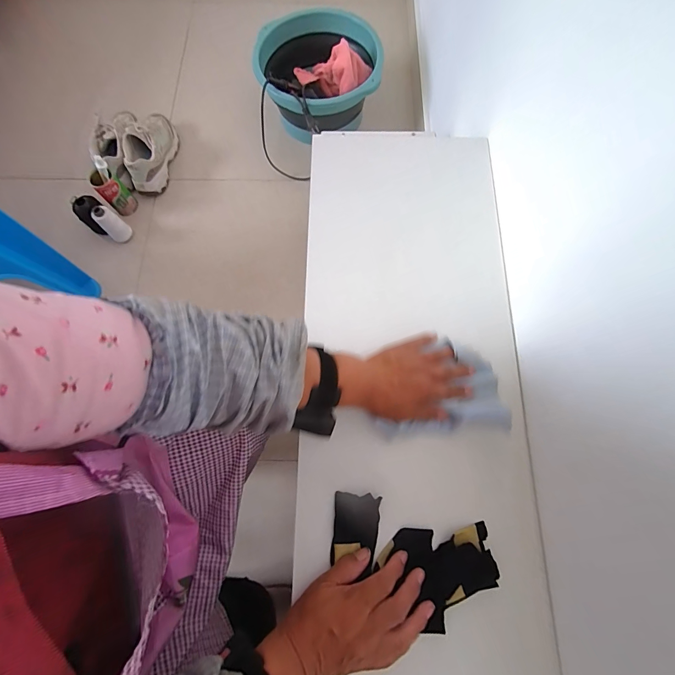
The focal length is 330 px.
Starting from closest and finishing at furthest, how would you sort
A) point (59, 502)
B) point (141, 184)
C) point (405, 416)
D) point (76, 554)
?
point (59, 502)
point (76, 554)
point (405, 416)
point (141, 184)

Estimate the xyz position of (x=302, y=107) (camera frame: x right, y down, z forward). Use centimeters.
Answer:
(-9.3, -60.2, 86.0)

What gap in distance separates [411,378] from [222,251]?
29.58 inches

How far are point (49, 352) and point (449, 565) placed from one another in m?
0.435

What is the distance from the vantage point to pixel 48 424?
18.0 cm

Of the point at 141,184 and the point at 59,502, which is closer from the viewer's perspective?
the point at 59,502

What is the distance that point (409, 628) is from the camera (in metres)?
0.348

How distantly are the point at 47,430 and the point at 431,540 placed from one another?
0.399 meters

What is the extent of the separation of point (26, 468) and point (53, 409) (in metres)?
0.030

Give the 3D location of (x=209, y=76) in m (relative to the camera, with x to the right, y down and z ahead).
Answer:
(-0.516, -1.056, 1.329)

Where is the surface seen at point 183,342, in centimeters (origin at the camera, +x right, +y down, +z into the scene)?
(-11.5, 0.4, 24.7)

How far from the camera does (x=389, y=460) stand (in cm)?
42.6

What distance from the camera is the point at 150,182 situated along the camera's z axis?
930 millimetres

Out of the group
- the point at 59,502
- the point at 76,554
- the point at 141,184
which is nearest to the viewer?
the point at 59,502

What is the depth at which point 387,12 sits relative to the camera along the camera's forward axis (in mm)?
1275

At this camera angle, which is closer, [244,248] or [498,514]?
[498,514]

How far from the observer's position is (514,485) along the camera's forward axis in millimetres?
426

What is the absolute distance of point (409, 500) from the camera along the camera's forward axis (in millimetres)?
416

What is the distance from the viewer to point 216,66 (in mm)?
1299

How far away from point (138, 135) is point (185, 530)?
3.258 ft

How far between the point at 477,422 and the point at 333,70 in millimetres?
1016

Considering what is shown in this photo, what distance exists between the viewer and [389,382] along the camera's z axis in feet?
1.280

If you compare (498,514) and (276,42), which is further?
(276,42)
